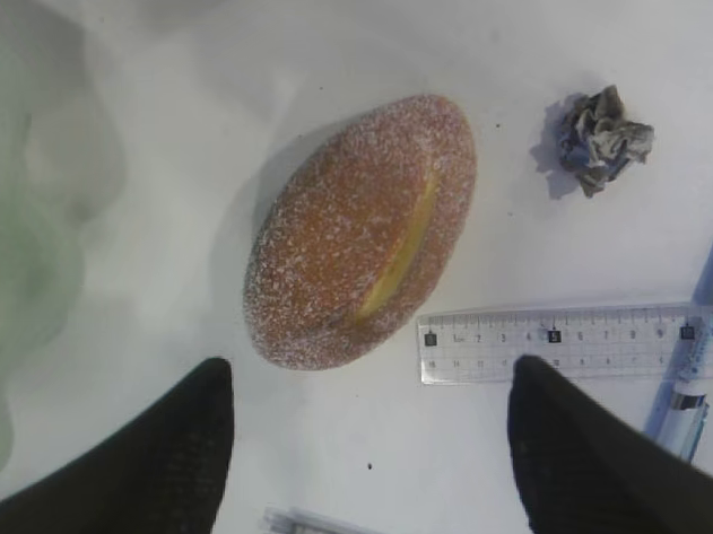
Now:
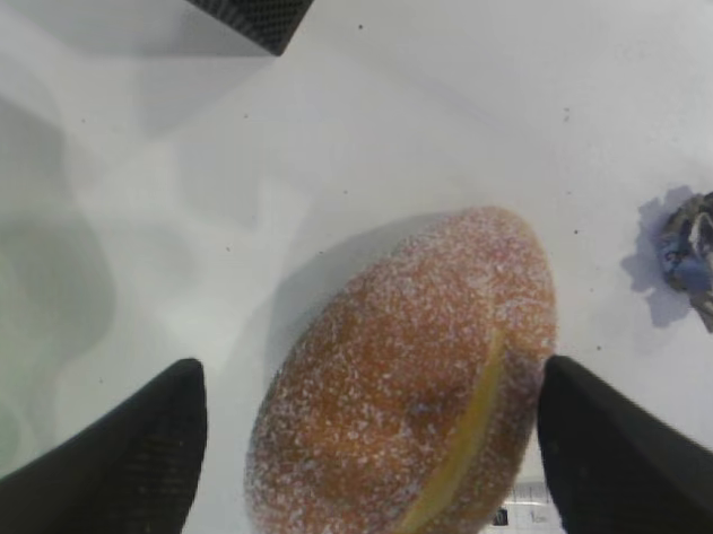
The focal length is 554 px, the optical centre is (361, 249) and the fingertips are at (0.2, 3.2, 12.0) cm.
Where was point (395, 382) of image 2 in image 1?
[360, 200]
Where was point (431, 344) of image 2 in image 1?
[386, 176]
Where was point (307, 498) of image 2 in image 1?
[296, 283]
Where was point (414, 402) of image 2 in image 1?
[373, 215]
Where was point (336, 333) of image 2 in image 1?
[318, 169]
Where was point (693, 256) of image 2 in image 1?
[579, 143]
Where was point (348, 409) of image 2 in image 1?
[327, 219]
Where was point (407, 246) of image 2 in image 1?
[371, 114]
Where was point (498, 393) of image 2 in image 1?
[432, 214]
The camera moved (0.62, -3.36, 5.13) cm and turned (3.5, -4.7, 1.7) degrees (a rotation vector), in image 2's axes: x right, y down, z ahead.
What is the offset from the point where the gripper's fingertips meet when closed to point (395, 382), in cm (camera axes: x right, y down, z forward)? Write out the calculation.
Same point in image 1: (360, 200)
Lens distortion: small
Corrected for the turn = (360, 200) rotated by (-3.5, 4.7, -1.7) degrees = (405, 233)
Parallax in y = 233 - 382 = -149 px
Pixels from centre = 233 - 249 = -16 px
Depth = (focal length * move down - pixels from centre * move ahead) / parallax = (554 * (-3.36) - (-16) * 5.13) / (-149) = (-1861.44 - (-82.08)) / (-149) = -1779.36 / (-149) = 11.9 cm
Right of the camera = (x - centre x) * depth / focal length = (395 - 361) * 11.9 / 554 = 0.7 cm
Down from the camera = (y - centre y) * depth / focal length = (382 - 249) * 11.9 / 554 = 2.9 cm
From the fingertips = (right, down, depth) - fingertips = (0.7, 2.9, 11.9) - (0.2, 3.2, 12.0) = (0.5, -0.3, -0.1) cm
Between the fingers? yes
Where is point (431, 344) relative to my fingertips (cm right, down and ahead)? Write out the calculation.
Same point in image 1: (386, 176)
Lens distortion: small
Corrected for the turn = (386, 176) rotated by (-3.5, 4.7, -1.7) degrees = (430, 208)
Parallax in y = 208 - 344 = -136 px
Pixels from centre = 208 - 249 = -41 px
Depth = (focal length * move down - pixels from centre * move ahead) / parallax = (554 * (-3.36) - (-41) * 5.13) / (-136) = (-1861.44 - (-210.33)) / (-136) = -1651.11 / (-136) = 12.1 cm
Right of the camera = (x - centre x) * depth / focal length = (431 - 361) * 12.1 / 554 = 1.5 cm
Down from the camera = (y - centre y) * depth / focal length = (344 - 249) * 12.1 / 554 = 2.1 cm
From the fingertips = (right, down, depth) - fingertips = (1.5, 2.1, 12.1) - (0.2, 3.2, 12.0) = (1.3, -1.1, 0.1) cm
Between the fingers? maybe
